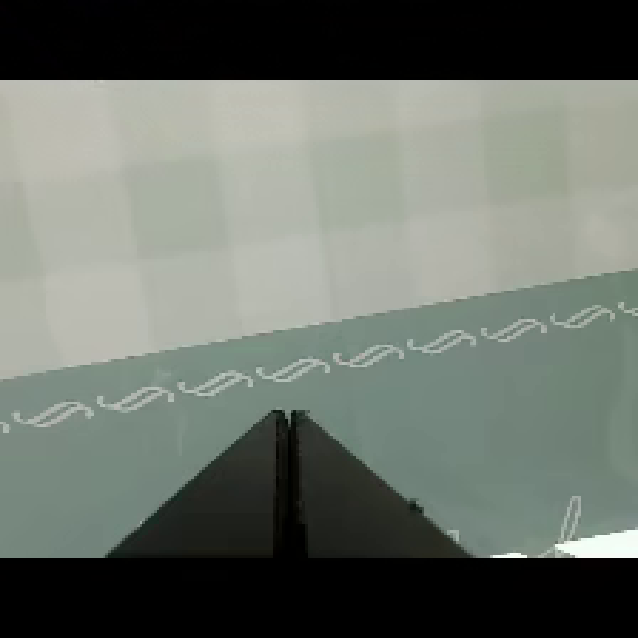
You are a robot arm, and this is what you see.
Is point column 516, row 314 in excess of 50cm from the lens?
no
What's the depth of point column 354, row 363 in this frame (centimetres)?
31.1cm
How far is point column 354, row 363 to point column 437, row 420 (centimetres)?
4.9cm
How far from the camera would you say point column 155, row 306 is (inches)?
11.5in
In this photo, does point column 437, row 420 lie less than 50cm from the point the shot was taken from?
yes
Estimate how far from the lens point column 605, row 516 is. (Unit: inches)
13.4in
